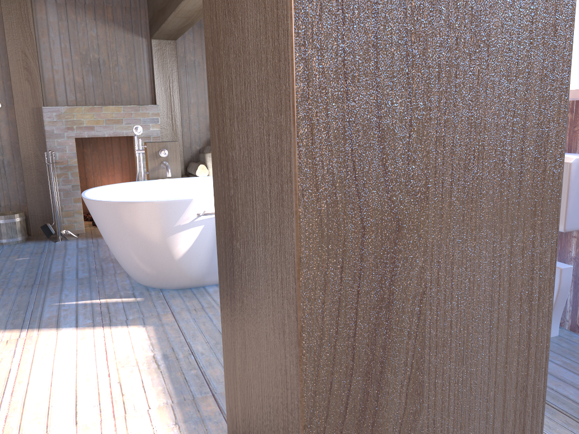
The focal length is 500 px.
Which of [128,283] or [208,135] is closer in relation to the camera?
[128,283]

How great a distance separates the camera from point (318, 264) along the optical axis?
0.36 meters

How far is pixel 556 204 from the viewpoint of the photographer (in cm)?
44

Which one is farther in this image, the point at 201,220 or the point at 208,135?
the point at 208,135

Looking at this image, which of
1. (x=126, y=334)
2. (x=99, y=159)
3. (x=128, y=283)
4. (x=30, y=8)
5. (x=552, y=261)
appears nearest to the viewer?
(x=552, y=261)

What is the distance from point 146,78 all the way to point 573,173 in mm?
4424

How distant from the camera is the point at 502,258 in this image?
430 mm

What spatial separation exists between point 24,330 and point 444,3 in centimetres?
301

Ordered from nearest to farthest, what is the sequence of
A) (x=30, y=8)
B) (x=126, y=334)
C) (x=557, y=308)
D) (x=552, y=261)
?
(x=552, y=261), (x=557, y=308), (x=126, y=334), (x=30, y=8)

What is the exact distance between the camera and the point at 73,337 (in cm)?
268

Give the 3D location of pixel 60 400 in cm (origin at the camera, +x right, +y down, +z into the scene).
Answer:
(-94, 76, 207)

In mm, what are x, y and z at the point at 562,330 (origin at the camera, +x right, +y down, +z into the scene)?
(1413, 589, 2592)

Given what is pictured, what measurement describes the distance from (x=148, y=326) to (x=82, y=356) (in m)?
0.41

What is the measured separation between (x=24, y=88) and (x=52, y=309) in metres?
2.84

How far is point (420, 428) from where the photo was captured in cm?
43

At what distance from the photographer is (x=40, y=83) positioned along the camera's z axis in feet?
16.3

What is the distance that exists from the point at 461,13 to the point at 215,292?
3.08 m

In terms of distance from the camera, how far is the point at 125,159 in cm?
660

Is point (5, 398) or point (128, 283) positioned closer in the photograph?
point (5, 398)

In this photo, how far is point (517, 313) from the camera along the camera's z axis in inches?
17.7

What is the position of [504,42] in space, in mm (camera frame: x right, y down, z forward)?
(169, -137, 393)

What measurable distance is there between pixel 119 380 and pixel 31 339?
2.52 feet

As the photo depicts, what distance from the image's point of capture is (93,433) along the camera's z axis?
6.05 ft
